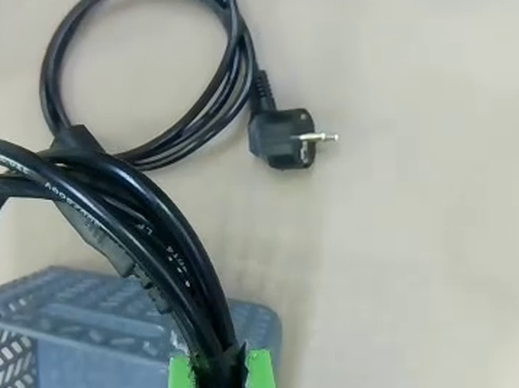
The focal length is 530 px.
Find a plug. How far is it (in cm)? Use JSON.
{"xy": [286, 136], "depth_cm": 30.6}
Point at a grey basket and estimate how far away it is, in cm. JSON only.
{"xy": [74, 345], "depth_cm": 26.6}
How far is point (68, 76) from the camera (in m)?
0.358
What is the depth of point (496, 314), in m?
0.331
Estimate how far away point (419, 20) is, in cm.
29.4
